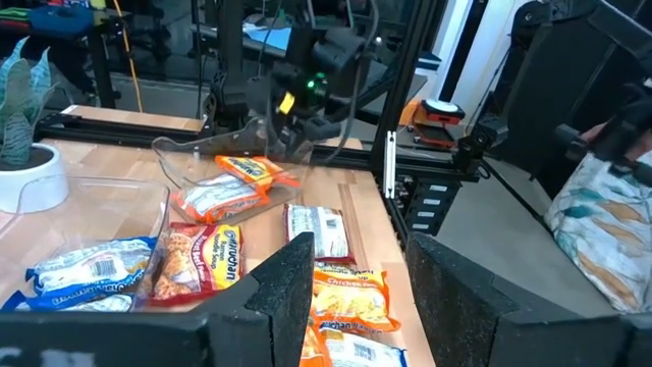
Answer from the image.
fingertips to the orange-yellow chicken packet at (349,291) ... 35 cm
